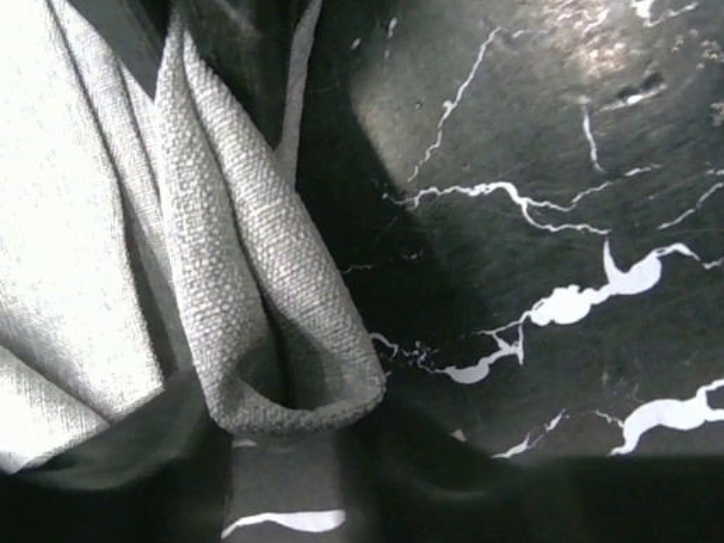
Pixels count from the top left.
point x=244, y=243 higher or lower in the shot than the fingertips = higher
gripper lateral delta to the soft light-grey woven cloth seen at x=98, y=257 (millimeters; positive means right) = -48
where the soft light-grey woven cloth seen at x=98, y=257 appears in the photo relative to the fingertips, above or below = above
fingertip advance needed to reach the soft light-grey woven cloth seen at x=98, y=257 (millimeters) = 23
